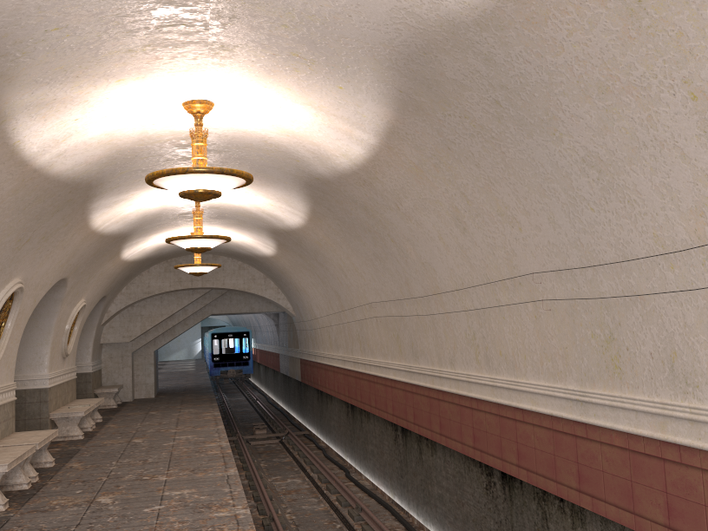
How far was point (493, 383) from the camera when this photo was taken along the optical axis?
7.78 metres

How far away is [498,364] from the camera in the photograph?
7.66 m

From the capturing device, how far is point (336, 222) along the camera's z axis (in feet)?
36.3

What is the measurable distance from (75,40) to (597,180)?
366cm

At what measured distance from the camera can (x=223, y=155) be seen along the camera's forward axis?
9.60 metres

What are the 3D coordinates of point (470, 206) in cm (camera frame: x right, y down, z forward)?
(105, -53, 685)

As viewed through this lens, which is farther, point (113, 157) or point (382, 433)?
point (382, 433)

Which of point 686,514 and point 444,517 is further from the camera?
point 444,517

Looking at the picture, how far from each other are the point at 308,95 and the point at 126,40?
175 cm

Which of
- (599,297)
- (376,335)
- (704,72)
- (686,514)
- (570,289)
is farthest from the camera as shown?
(376,335)

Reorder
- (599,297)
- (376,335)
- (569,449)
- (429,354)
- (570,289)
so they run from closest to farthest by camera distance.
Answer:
(599,297) → (570,289) → (569,449) → (429,354) → (376,335)

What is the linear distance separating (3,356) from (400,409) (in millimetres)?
5666

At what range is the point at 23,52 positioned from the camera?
5.17 metres

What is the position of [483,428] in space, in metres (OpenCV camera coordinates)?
(1.38, 1.72, 8.18)

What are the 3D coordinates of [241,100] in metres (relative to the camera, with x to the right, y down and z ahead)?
(-1.07, -1.57, 7.30)

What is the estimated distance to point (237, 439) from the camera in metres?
20.2

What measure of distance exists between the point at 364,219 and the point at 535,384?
3.79 m

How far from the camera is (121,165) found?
918cm

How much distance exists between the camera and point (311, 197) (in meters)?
10.6

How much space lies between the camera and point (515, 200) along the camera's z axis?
19.8ft

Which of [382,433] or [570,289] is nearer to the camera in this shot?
[570,289]

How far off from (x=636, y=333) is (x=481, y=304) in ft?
8.85

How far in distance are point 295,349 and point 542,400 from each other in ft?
56.2
